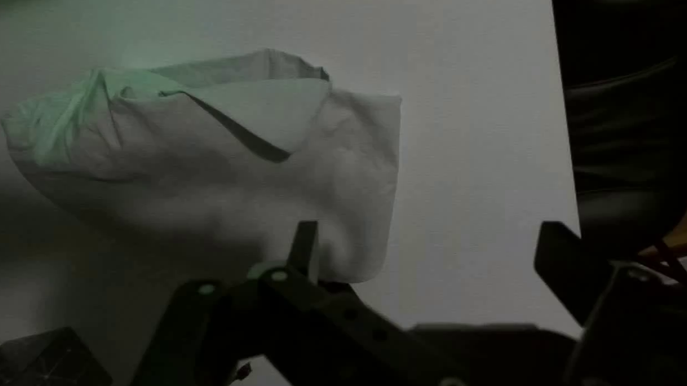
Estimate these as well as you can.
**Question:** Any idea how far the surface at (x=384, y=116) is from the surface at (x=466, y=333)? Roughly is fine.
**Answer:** 33 cm.

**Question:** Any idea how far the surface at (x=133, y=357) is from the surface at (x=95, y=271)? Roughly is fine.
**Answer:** 16 cm.

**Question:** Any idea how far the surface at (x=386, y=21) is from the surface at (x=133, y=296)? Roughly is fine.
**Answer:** 47 cm.

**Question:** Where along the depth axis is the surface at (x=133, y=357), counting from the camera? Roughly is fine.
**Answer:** 60 cm.

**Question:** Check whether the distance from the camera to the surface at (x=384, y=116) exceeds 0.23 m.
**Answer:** Yep.

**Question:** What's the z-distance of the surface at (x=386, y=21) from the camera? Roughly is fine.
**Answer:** 38 cm.

